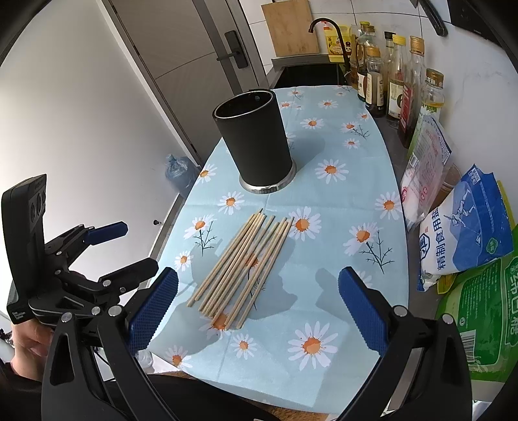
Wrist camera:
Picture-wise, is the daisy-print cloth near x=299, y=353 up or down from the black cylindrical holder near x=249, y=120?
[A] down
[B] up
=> [A] down
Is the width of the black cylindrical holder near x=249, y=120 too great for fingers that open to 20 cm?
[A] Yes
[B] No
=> [B] No
